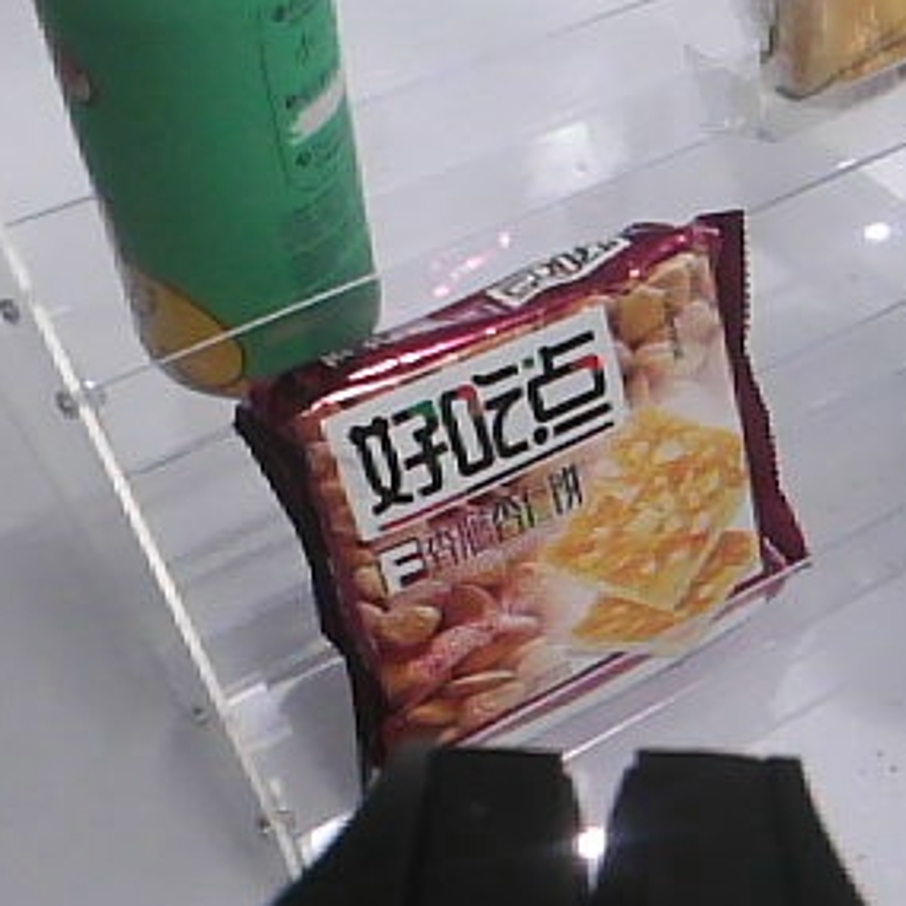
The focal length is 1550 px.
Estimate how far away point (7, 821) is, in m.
0.444
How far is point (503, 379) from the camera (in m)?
0.390
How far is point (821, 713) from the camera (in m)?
0.458
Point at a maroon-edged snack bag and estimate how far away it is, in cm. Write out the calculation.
Position in the image: (529, 484)
Endpoints: (314, 573), (760, 404)
Apparent span = sqrt((760 - 314)^2 + (573 - 404)^2) = 477 px
Physical span ≈ 13.5 cm
Depth = focal length * physical span / apparent span = 1550 * 13.5 / 477 = 43.9 cm
